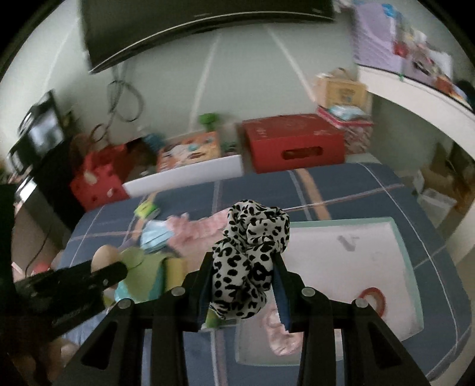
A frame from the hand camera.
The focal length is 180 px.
Operator: What gripper opening do I need for the black-and-white scrunchie?
(A) 2.1 inches
(B) 1.5 inches
Robot: B
Operator: Which has the larger depth value, the black-and-white scrunchie or the red box at (282, 142)?
(A) the black-and-white scrunchie
(B) the red box
Robot: B
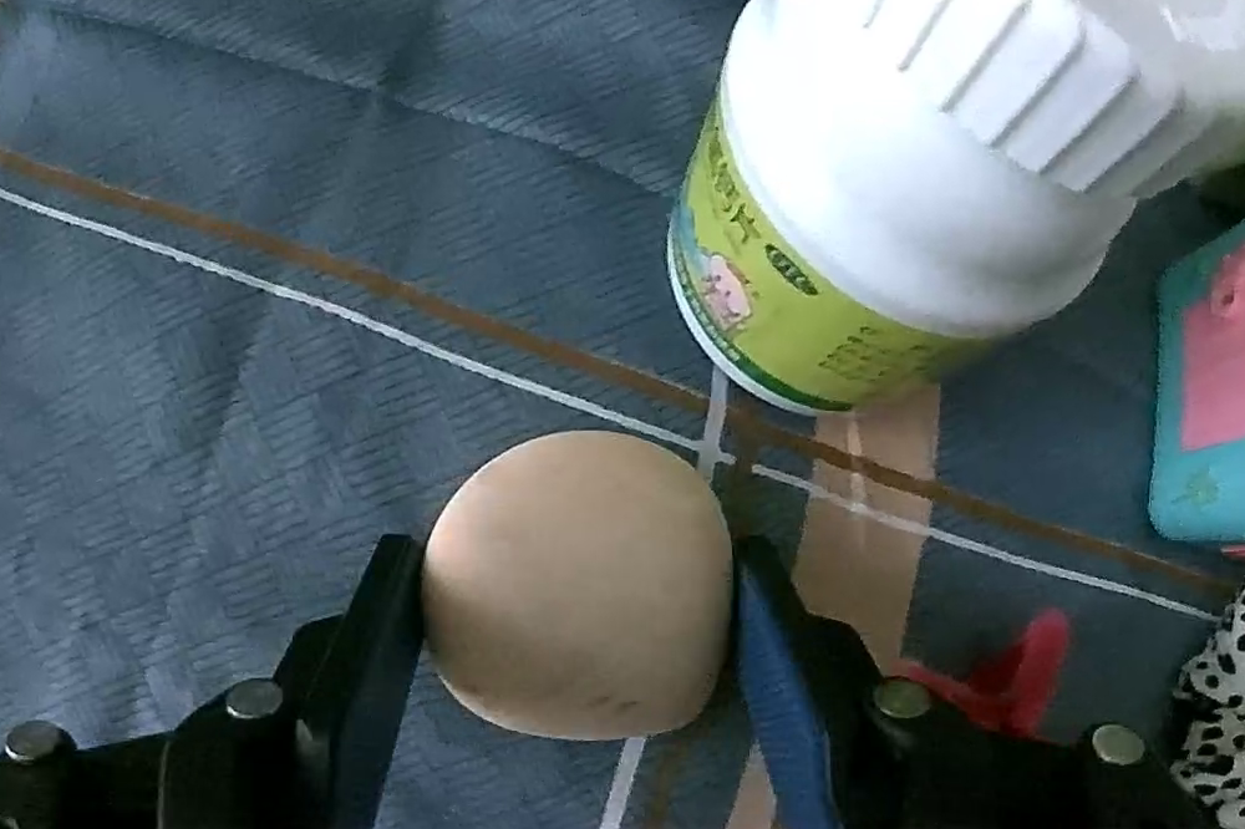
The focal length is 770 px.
Operator: What gripper opening do I need for the beige squishy ball?
(A) 2.8 inches
(B) 1.8 inches
(C) 1.2 inches
Robot: B
Operator: Which has the larger depth value, the white pill bottle or the beige squishy ball?
(A) the white pill bottle
(B) the beige squishy ball
Robot: B
